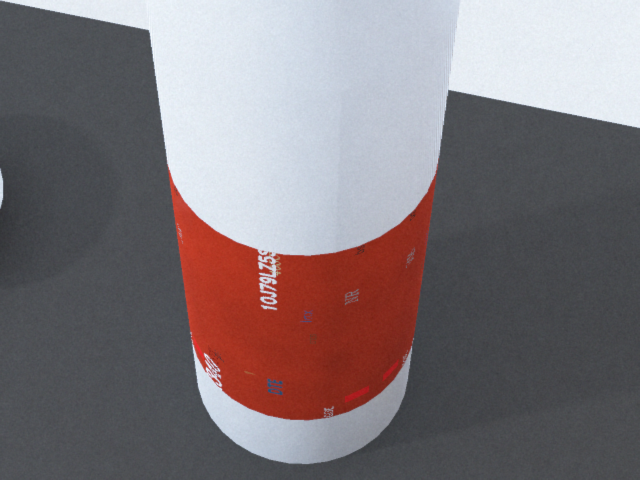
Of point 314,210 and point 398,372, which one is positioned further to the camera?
point 398,372

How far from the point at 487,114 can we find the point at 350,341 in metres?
0.210

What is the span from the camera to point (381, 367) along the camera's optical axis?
50.6 cm

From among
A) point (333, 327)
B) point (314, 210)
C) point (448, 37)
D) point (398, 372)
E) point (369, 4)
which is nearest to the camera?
point (369, 4)

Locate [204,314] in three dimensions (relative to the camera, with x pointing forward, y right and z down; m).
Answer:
(0.484, -0.040, 0.026)

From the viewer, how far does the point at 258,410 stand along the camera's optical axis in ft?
1.699

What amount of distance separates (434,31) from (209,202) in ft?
0.301

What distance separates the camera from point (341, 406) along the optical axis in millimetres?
514

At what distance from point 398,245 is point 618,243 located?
0.661 ft

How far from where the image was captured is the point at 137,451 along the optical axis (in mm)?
553

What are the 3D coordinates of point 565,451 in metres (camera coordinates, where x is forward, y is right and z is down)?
(0.555, 0.099, 0.085)

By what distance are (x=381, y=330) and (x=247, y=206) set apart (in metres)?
0.096

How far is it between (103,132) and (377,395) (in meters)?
0.201

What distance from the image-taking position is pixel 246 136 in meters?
0.376

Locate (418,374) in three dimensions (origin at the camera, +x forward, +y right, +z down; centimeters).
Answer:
(57.4, 4.1, 5.6)

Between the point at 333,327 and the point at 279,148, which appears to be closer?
the point at 279,148

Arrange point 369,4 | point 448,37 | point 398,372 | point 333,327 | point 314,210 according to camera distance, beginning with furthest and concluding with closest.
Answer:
point 398,372 → point 333,327 → point 314,210 → point 448,37 → point 369,4

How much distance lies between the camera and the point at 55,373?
0.572 meters

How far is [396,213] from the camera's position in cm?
42.1

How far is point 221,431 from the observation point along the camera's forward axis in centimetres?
55.8

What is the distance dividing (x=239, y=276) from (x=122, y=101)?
234mm

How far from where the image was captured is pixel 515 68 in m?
1.676

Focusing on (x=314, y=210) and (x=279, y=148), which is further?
(x=314, y=210)
